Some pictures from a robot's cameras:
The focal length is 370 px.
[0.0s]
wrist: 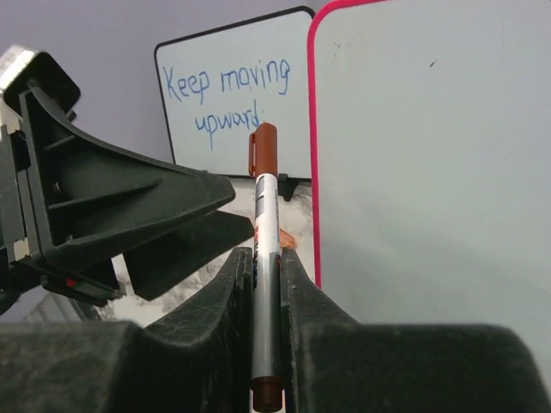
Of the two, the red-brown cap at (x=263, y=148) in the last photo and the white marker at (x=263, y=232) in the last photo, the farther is the red-brown cap.
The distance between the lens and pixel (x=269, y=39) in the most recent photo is 46.5 centimetres.
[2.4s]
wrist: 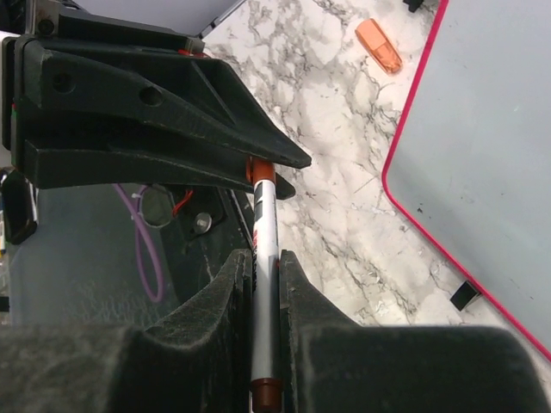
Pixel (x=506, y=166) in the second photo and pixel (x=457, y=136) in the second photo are 4.1 centimetres apart.
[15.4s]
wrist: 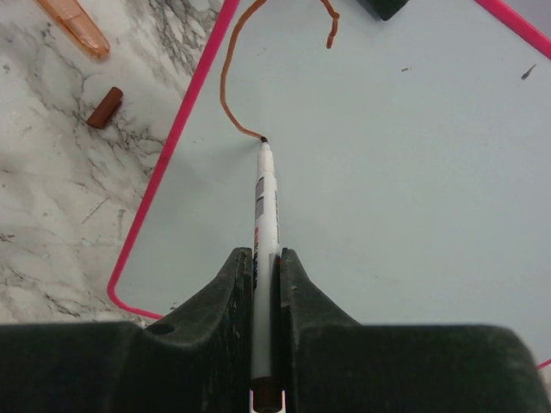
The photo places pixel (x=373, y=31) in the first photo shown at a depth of 23.1 centimetres.
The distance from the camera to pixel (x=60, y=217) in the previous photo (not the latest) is 69.4 centimetres.
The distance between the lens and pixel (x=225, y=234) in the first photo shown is 21.7 centimetres.
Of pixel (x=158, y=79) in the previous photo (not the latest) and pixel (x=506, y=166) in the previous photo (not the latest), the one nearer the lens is pixel (x=158, y=79) in the previous photo (not the latest).
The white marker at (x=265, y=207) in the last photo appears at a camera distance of 15.5 centimetres.
